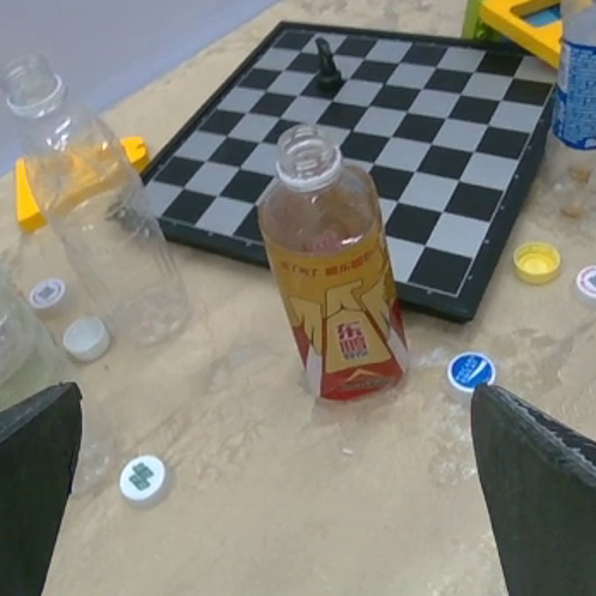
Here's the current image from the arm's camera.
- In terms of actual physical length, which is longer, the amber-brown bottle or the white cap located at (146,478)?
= amber-brown bottle
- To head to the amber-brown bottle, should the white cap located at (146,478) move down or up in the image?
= up
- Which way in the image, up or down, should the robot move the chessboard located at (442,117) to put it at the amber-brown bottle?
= down
